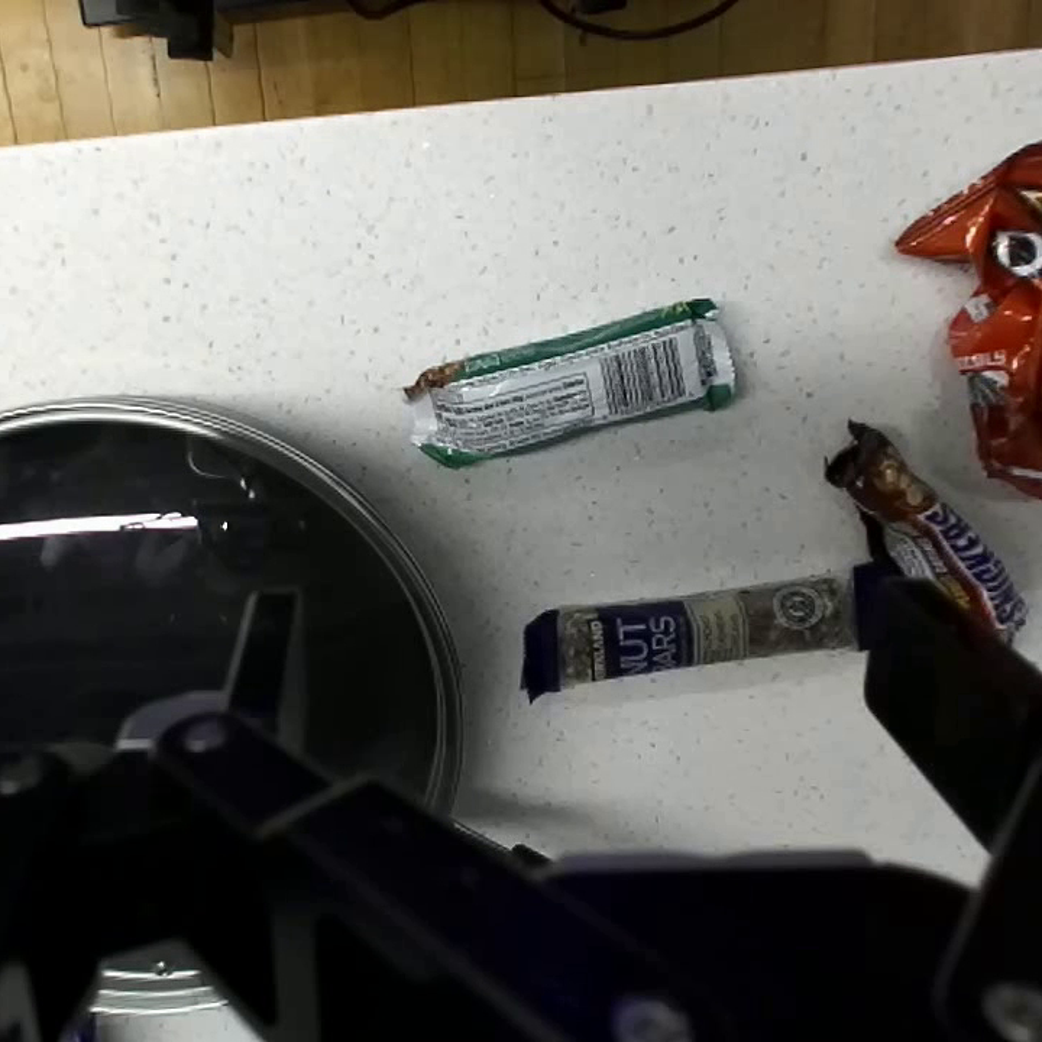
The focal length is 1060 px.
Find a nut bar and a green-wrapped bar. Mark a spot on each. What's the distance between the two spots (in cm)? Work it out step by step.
Nut bar: at (698, 630), depth ~ 46.1 cm
Green-wrapped bar: at (575, 391), depth ~ 42.3 cm
Gap across the image ~ 11.7 cm
Depth gap = 46.1 - 42.3 = 3.8 cm
Straight-line distance = sqrt(gap across the image**2 + depth gap**2) = sqrt(11.7**2 + 3.8**2) = 12.3 cm
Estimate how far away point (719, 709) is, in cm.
50.0
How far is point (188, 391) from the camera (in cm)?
44.9
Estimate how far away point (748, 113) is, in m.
0.41
